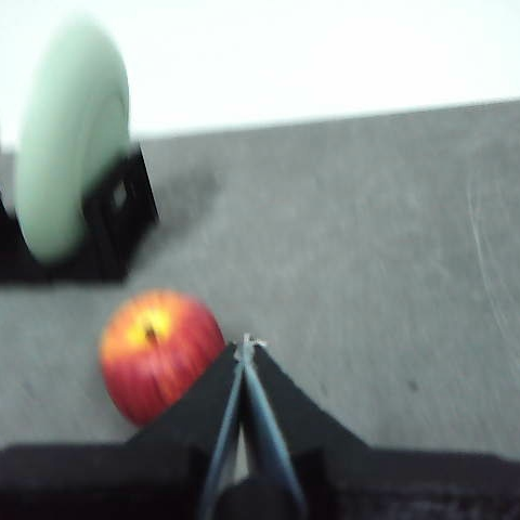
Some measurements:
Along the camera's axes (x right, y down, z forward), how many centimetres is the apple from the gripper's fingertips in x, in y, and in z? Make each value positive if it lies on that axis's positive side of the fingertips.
(-4.7, 1.7, 12.8)
